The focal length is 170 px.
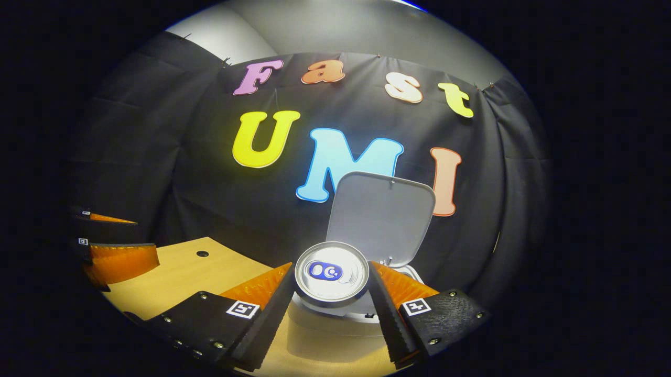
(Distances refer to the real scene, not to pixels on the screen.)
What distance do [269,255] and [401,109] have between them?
2.816 feet

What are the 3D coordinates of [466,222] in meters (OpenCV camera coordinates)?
(0.554, 0.139, 0.507)

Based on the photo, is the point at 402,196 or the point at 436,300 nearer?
the point at 436,300

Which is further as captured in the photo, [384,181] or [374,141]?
[374,141]

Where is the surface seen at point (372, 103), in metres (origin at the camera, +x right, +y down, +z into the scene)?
(0.166, -0.409, 0.574)

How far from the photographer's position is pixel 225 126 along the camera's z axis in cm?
63.7

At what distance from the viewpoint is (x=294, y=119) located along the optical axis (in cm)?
60.6

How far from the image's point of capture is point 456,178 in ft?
1.708

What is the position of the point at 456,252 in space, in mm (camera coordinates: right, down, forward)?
(521, 282, 506)

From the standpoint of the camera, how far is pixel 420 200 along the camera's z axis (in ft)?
0.885

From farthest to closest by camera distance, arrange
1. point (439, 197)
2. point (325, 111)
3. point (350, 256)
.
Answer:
point (325, 111), point (439, 197), point (350, 256)

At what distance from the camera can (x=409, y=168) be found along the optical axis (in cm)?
54.2

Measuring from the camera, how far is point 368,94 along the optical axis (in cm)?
58.0

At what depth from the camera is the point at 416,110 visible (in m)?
0.548

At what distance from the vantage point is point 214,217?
63.2 cm

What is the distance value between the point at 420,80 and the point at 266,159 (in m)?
0.838

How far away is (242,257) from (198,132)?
2.308 ft

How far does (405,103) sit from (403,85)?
5.41 inches

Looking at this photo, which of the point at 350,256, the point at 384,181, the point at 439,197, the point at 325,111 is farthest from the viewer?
the point at 325,111

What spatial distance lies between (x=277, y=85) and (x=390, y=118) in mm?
578

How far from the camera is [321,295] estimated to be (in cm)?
10.4

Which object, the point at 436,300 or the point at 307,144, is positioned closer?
the point at 436,300

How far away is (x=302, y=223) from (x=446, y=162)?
0.610 metres
